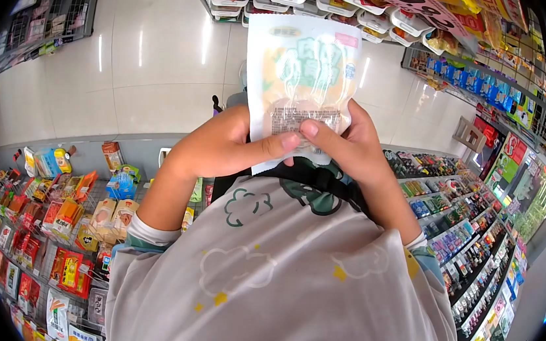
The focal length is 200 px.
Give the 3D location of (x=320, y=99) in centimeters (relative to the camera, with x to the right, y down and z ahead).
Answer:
(4.5, -6.8, 18.1)

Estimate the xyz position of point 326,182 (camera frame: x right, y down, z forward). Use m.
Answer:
(0.076, 0.017, 0.280)

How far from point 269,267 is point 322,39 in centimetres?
21.6

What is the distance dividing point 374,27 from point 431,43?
0.633ft

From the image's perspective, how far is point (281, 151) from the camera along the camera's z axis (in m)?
0.185

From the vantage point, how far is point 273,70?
160mm

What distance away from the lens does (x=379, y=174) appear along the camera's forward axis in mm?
218

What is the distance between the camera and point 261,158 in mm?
190

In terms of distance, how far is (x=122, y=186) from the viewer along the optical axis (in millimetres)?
979

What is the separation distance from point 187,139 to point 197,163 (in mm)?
36

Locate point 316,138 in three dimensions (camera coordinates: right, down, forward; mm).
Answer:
(41, -30, 186)

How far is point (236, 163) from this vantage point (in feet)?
0.636

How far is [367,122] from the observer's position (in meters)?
0.200

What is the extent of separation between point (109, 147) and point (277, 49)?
142.5 centimetres

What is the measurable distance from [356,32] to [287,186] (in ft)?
0.676

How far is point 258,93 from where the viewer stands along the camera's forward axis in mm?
169

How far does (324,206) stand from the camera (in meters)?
0.250
